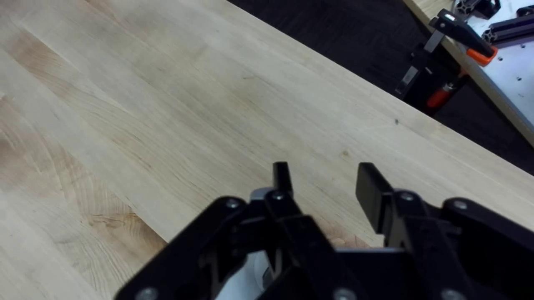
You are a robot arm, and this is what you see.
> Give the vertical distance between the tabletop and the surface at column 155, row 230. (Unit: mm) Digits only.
0
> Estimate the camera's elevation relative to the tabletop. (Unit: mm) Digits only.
329
